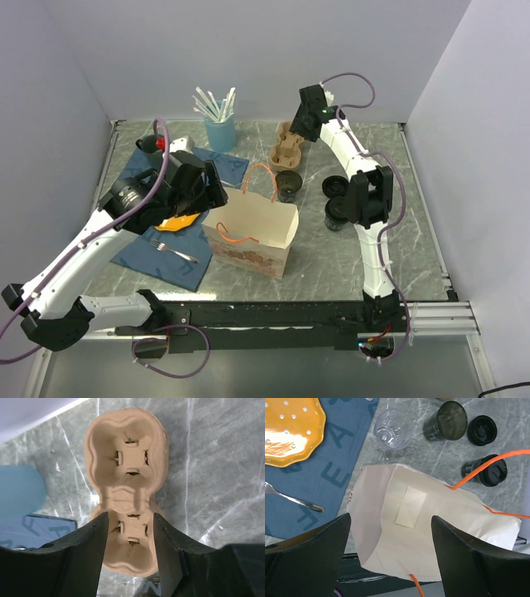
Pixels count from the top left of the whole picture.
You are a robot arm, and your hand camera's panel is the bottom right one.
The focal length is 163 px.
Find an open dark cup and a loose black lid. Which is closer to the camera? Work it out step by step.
Open dark cup: pixel (447, 420), depth ≈ 44.2 cm
Loose black lid: pixel (482, 430), depth ≈ 50.8 cm
Depths: 44.2 < 50.8
Closer to the camera: open dark cup
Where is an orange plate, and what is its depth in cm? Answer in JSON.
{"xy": [289, 433], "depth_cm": 33.6}
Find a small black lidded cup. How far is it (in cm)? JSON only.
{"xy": [489, 472], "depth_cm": 42.1}
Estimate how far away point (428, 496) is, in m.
0.47
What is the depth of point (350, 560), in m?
0.43
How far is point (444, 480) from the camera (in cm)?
50.4
